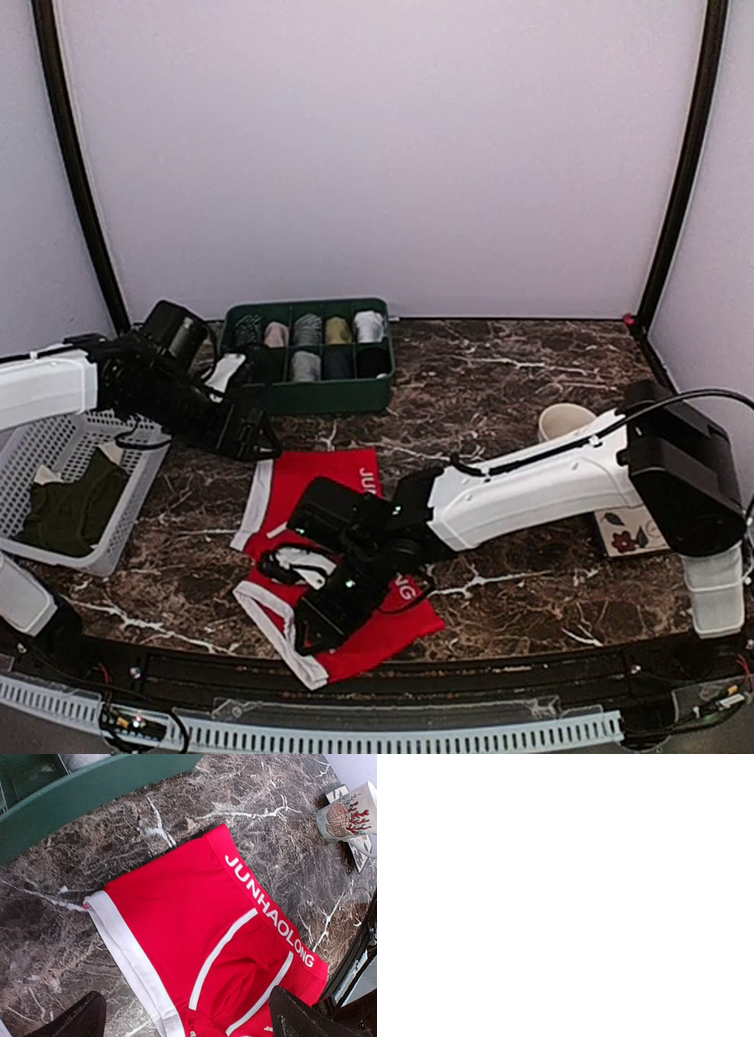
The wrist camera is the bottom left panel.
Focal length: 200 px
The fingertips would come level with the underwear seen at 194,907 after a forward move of 13.0 centimeters.
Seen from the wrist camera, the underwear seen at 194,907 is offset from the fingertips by 0.9 centimeters to the right.
